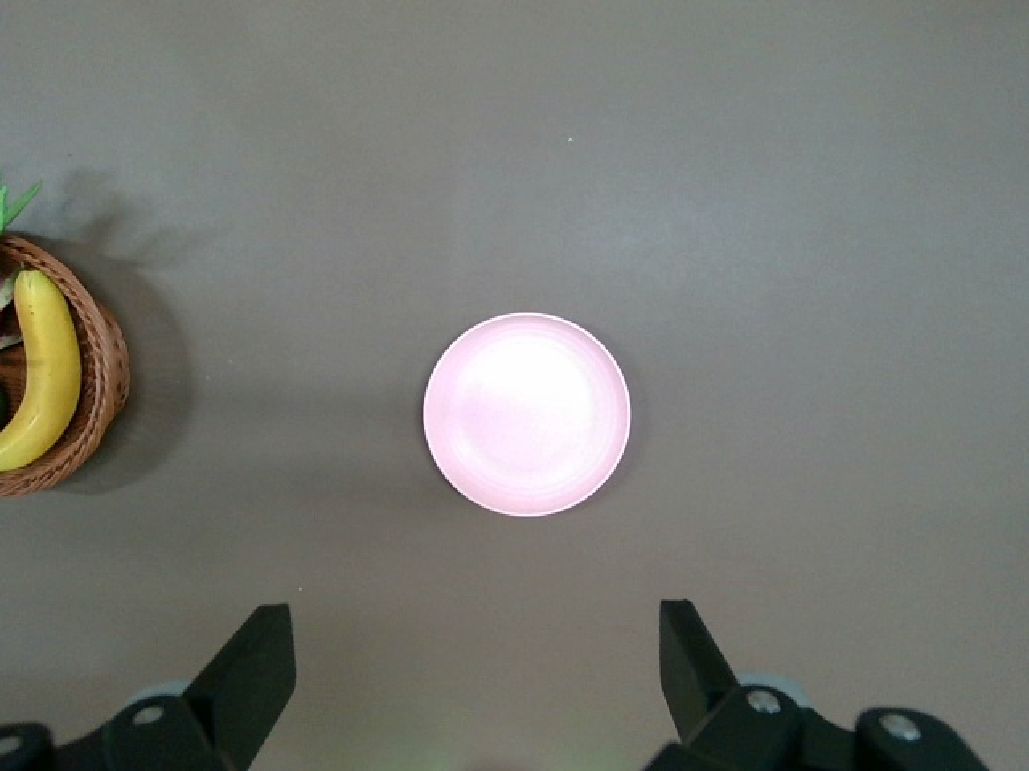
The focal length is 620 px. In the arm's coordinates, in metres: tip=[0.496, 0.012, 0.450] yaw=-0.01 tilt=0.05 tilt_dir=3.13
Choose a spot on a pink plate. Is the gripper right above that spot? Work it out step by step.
Pink plate: at (529, 415)
Where the gripper would land: (526, 396)
Gap right in the picture ≈ 0.003 m
Gap up in the picture ≈ -0.019 m
Picture right, in the arm's axes = (cos(yaw), sin(yaw)) = (cos(-0.01), sin(-0.01)) = (1.000, -0.010)
Picture up, in the arm's axes = (-sin(yaw), cos(yaw)) = (0.010, 1.000)
Move = gap right * picture right + gap up * picture up = 0.003 * (1.000, -0.010) + (-0.019) * (0.010, 1.000) = (0.003, -0.019) m
New position = tip + move = (0.496, 0.012) + (0.003, -0.019) = (0.499, -0.007) m
Length of the move = sqrt(0.003^2 + (-0.019)^2) = 0.019 m
Lined up (within 0.02 m)? 0.019 < 0.02, so yes
